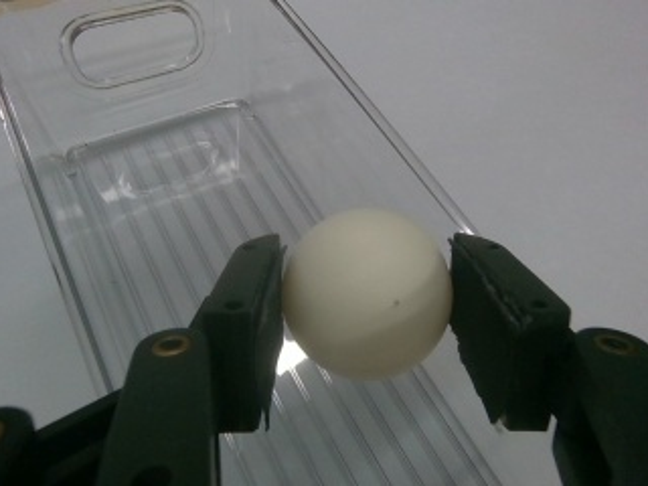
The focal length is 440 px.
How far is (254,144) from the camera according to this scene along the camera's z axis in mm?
216

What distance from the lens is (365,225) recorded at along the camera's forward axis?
0.297 ft

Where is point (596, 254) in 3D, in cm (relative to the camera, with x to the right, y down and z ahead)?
(13.1, 0.5, 21.0)

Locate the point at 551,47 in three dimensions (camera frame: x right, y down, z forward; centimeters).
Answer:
(15.0, -12.9, 28.7)

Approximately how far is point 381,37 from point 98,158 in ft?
0.587

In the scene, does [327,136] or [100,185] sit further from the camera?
[327,136]

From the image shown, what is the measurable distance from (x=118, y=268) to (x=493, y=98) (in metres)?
0.220

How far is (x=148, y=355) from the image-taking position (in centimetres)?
6.6

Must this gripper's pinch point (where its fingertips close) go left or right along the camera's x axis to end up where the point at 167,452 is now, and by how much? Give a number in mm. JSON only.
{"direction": "left", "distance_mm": 28}

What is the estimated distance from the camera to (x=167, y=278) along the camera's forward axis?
178mm

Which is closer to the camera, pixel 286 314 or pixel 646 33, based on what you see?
pixel 286 314

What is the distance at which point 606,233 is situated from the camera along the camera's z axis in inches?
8.53

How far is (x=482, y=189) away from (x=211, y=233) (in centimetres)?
13.4

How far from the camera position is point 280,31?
171 mm

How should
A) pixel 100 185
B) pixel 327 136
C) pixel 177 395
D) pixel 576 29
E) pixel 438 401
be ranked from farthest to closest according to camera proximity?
pixel 576 29
pixel 327 136
pixel 100 185
pixel 438 401
pixel 177 395

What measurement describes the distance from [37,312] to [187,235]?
6.3 centimetres

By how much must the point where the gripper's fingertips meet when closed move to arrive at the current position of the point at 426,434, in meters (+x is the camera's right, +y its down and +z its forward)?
(0.027, 0.064, 0.047)

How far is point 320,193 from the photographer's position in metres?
0.207

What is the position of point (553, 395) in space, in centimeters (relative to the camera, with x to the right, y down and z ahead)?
(3.8, 2.5, 7.2)

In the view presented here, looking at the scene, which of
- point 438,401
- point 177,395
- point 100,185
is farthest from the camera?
point 100,185

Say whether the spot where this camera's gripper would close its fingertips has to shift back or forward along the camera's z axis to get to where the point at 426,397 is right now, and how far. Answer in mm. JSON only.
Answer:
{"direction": "forward", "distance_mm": 53}

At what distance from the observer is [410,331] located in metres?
0.085

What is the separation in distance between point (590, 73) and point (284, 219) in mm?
227

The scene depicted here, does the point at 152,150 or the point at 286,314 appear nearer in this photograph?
the point at 286,314

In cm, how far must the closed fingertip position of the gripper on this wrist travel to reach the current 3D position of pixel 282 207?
9.6

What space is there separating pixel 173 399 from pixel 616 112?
30.2 cm

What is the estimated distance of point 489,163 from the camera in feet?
0.755
